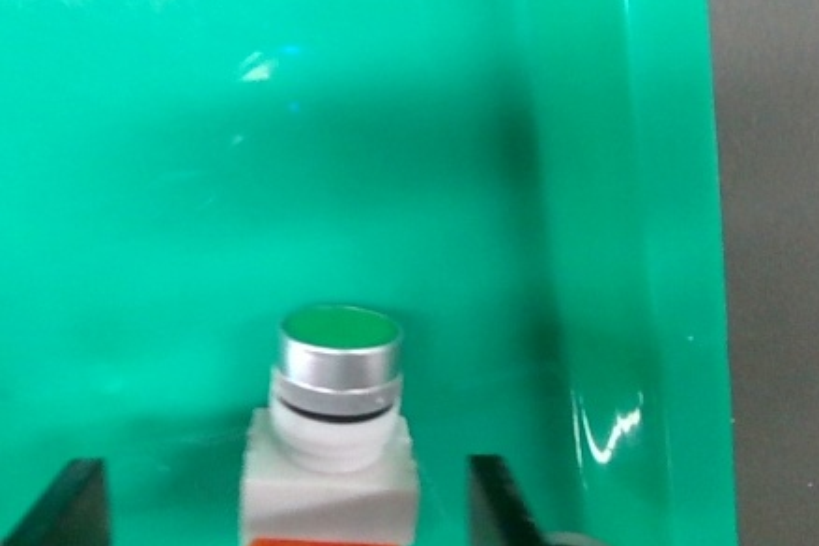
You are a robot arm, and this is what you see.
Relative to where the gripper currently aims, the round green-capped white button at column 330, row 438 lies 0.01m right and 0.02m up.
